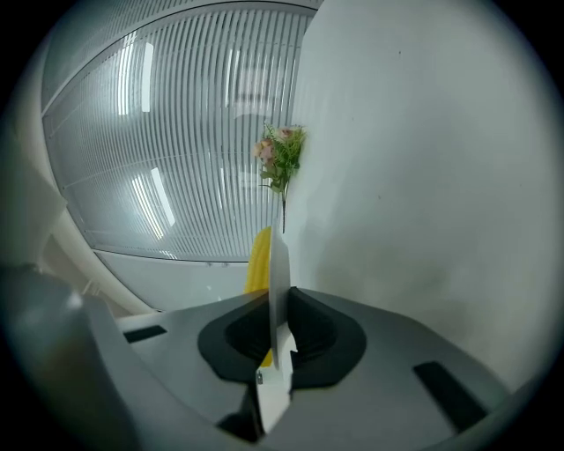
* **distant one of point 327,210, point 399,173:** Point 327,210.
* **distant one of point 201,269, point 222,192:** Point 201,269.
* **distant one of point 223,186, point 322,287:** Point 223,186.
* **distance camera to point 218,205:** 0.498 m.
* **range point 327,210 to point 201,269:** 0.822 m.
